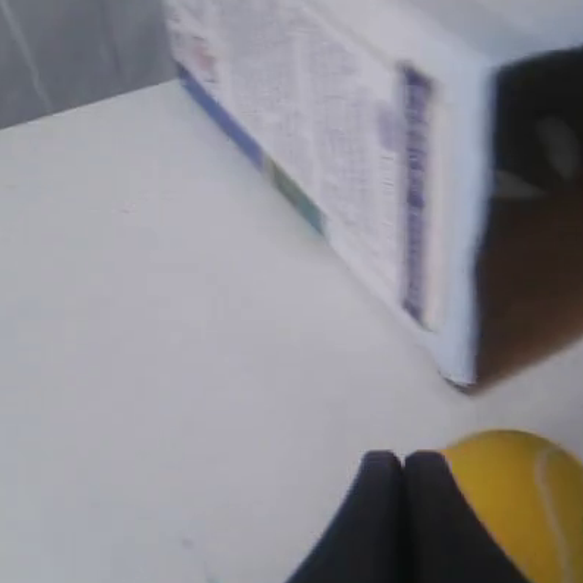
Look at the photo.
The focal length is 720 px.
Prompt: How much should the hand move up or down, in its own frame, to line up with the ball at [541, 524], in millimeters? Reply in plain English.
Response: The gripper's vertical error to the ball at [541, 524], expressed in its own frame, is 41mm down.

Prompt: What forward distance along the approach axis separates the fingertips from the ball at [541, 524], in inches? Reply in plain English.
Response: Ignoring sideways offset, the ball at [541, 524] is ahead of the fingertips along the gripper's pointing direction by 2.0in.

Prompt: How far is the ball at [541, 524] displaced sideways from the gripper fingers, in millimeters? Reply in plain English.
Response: For the fingers to line up with the ball at [541, 524], the hand should shift 36mm right.

